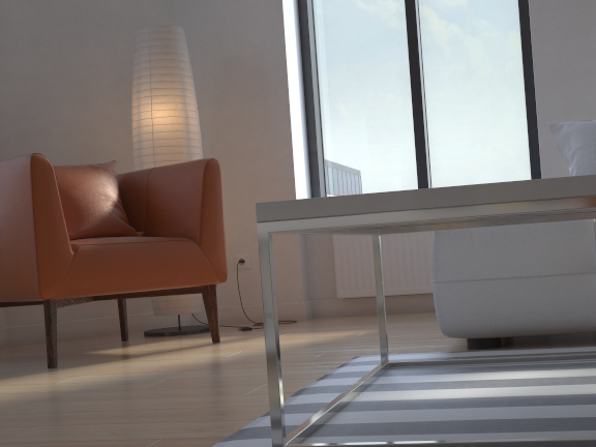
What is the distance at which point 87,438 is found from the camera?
1.94 metres

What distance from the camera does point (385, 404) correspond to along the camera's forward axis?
1995mm

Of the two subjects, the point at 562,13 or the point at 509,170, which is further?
the point at 509,170

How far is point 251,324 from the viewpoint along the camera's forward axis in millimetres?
4921

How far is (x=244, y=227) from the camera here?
5047 mm

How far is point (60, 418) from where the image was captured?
2225 millimetres

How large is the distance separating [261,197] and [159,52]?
952mm

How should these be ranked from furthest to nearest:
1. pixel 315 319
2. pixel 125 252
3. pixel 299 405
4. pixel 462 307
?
1. pixel 315 319
2. pixel 125 252
3. pixel 462 307
4. pixel 299 405

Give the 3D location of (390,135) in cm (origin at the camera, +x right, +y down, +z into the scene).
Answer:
(54, -51, 531)

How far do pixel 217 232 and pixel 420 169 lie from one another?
5.36ft

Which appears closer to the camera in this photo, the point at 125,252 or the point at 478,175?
the point at 125,252

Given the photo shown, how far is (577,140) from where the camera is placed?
141 inches

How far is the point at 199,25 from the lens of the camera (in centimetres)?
513

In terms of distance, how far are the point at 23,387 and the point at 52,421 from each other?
761 millimetres

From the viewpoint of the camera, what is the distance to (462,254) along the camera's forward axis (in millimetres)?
2916

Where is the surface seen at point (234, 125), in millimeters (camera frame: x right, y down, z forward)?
(-348, -537, 5069)

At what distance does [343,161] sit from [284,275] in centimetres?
83

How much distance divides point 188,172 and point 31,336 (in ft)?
4.50

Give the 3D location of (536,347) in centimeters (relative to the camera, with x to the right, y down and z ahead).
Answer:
(77, 40, 294)

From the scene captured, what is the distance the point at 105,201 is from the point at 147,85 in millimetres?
902

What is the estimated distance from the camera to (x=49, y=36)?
15.9ft

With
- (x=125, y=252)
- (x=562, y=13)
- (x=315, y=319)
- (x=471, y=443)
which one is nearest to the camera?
(x=471, y=443)

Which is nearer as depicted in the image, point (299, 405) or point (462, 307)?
point (299, 405)
